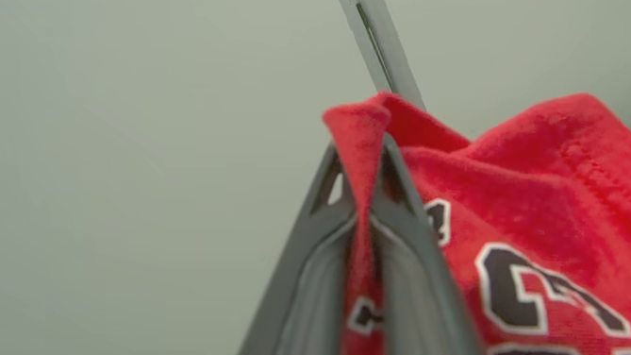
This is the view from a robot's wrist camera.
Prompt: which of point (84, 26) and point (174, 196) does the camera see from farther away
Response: point (174, 196)

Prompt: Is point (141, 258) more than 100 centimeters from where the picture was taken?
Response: no

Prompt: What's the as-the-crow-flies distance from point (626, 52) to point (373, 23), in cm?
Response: 88.6

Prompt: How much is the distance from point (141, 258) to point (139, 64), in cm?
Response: 24.4

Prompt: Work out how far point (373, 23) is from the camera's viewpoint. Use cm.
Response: 75.9

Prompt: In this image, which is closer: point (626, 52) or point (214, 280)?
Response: point (214, 280)

